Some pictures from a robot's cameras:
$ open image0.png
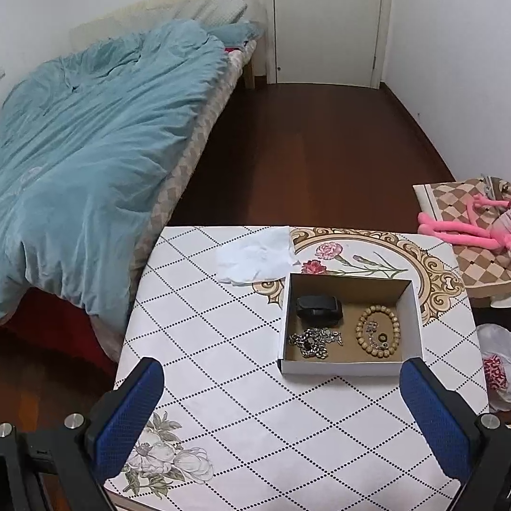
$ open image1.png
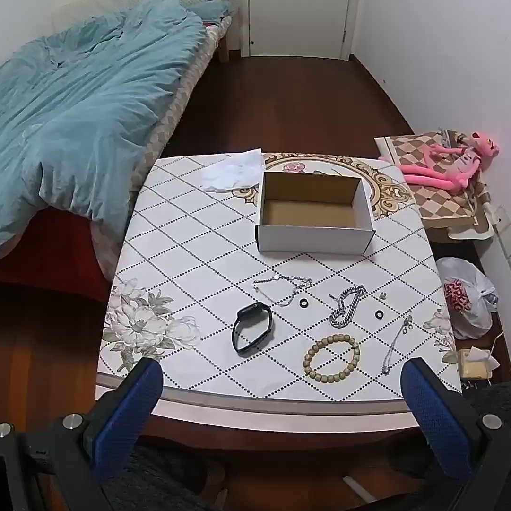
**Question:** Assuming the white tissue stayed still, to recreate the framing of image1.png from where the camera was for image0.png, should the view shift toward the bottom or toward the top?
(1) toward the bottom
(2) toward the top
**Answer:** (1) toward the bottom

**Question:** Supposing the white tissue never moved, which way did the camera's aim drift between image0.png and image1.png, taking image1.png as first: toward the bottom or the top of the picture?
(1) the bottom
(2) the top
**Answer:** (2) the top

